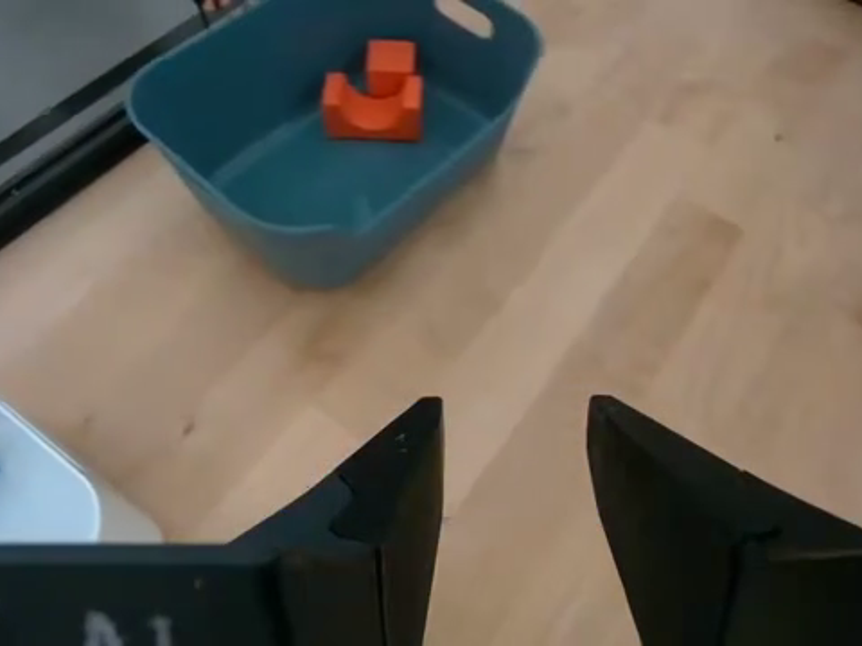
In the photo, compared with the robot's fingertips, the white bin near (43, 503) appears lower.
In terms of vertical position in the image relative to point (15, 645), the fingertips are further up.
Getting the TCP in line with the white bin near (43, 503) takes 20.7 cm left and 11.6 cm down.
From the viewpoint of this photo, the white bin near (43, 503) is 27.4 cm away.
